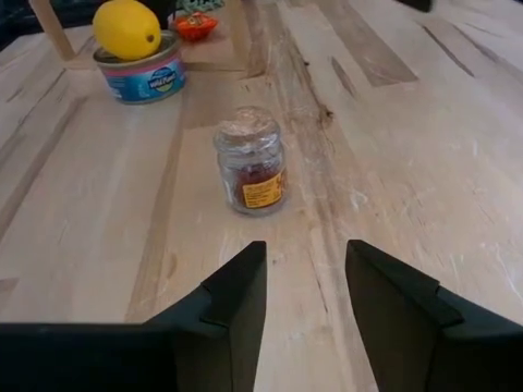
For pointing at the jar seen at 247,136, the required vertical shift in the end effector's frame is up.
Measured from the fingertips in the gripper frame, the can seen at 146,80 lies 12.6 cm to the left, 4.9 cm up and 25.8 cm forward.
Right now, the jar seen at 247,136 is 10.9 cm from the gripper tips.
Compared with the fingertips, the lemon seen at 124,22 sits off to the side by 13.4 cm to the left.
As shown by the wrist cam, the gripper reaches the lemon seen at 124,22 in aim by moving up.
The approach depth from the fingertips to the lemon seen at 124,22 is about 24.0 cm.
